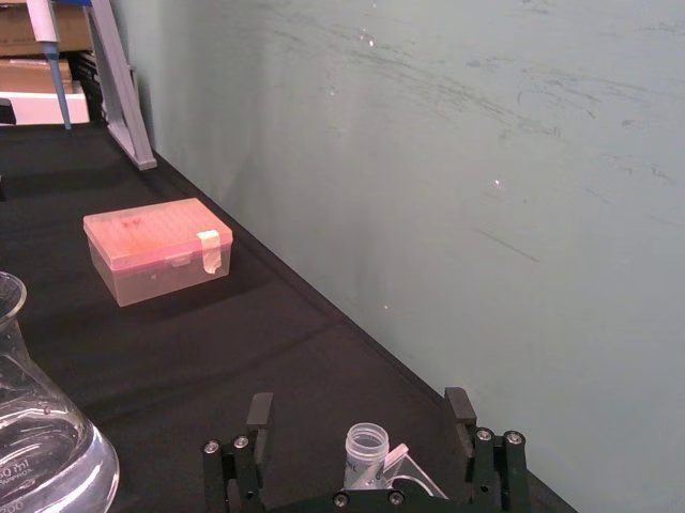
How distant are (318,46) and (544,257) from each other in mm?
584

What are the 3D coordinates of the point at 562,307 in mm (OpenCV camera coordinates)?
(331, 74, 626)

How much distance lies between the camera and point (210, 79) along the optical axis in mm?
1156

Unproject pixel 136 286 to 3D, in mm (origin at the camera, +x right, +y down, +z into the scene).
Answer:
(-187, 27, 383)

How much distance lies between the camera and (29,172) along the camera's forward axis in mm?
558

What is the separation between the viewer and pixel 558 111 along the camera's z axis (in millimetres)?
556

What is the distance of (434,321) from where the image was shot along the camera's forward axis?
82.1cm

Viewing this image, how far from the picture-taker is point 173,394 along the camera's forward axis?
322mm

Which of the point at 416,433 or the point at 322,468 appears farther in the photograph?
the point at 416,433

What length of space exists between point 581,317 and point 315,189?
593 mm

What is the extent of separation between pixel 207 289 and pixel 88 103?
56.34 inches

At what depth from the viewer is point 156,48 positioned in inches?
52.71

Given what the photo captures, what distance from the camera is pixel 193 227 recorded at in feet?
1.366

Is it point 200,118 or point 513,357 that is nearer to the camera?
point 513,357

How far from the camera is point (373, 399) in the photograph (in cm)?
34.9

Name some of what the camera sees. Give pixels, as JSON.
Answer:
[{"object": "test tube", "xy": [366, 446]}]

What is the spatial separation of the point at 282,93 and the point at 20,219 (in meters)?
0.627

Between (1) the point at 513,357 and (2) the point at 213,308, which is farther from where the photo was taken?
(1) the point at 513,357
